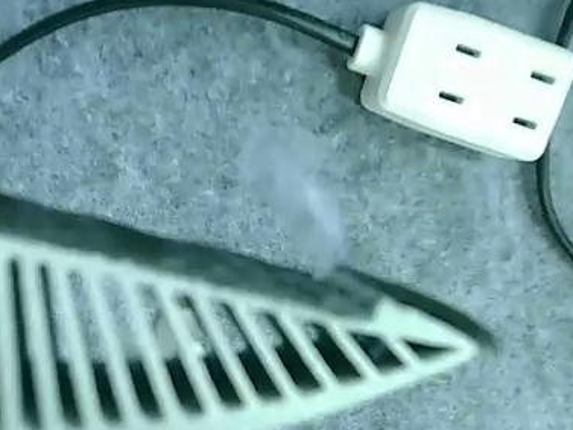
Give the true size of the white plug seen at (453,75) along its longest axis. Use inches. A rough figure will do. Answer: 2 inches
